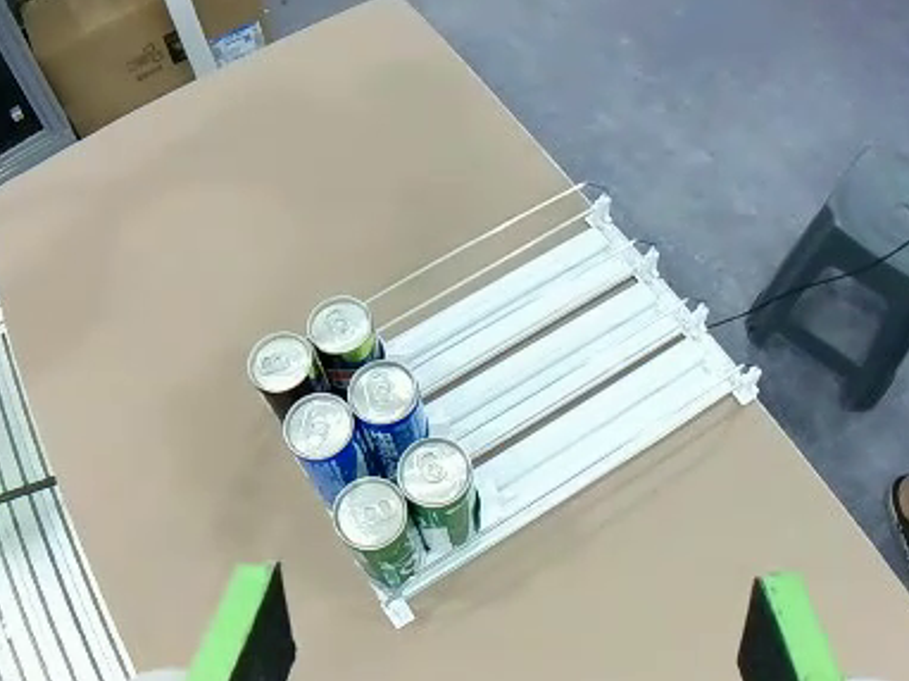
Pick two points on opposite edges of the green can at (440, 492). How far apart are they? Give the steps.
Actual span ≈ 4.8 cm
Edge pixels: (407, 506), (471, 481)
Apparent span = √((471 − 407)² + (506 − 481)²) = 69 px
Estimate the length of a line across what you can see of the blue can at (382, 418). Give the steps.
Actual span ≈ 4.8 cm
Edge pixels: (360, 427), (423, 404)
Apparent span = √((423 − 360)² + (427 − 404)²) = 67 px
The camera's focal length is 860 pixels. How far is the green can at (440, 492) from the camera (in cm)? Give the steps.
Distance = focal length × actual span / apparent span = 860 × 4.8 / 69 = 59.8 cm
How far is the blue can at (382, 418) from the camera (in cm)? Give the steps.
Distance = focal length × actual span / apparent span = 860 × 4.8 / 67 = 61.6 cm
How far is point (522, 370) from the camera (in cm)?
77.2
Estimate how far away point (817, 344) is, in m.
1.710
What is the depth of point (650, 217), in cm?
193.0
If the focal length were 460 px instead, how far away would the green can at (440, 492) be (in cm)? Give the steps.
Distance = focal length × actual span / apparent span = 460 × 4.8 / 69 = 32.0 cm
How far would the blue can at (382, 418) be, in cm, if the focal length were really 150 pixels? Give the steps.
Distance = focal length × actual span / apparent span = 150 × 4.8 / 67 = 10.7 cm
